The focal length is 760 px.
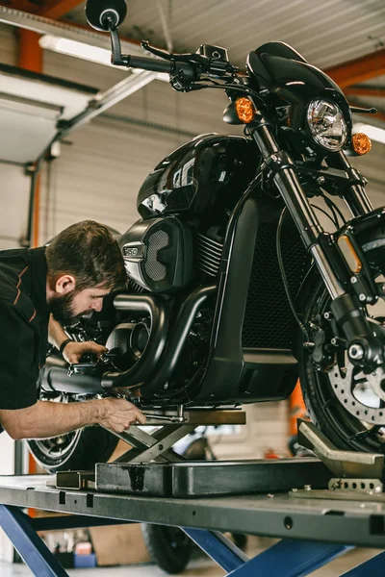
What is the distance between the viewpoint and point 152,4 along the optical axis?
8.15 metres

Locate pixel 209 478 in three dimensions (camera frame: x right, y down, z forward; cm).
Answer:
(5, 55, 220)

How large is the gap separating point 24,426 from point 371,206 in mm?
1326

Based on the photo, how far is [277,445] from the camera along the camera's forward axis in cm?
1060

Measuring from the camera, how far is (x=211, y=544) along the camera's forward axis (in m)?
2.95

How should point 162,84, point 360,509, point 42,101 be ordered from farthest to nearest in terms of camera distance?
1. point 162,84
2. point 42,101
3. point 360,509

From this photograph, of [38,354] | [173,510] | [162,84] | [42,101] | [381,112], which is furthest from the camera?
[381,112]

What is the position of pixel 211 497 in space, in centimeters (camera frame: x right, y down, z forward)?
(5, 60, 217)

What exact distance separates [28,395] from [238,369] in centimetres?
72

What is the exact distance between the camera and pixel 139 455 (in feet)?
9.30

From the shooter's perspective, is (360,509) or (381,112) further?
(381,112)

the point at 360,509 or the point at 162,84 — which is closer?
the point at 360,509

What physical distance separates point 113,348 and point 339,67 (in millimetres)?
7674

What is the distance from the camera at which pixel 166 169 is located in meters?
2.87

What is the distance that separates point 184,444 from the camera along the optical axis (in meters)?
7.49

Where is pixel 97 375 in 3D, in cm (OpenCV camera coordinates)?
(-36, 33, 289)

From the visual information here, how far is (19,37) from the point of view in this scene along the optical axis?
829 cm

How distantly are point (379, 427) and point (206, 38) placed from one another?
24.8ft

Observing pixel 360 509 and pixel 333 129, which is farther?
pixel 333 129

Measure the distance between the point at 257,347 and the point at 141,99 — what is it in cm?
743

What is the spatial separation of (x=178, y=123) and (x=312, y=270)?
775 cm

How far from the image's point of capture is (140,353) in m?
2.83

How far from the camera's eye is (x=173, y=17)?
850 centimetres
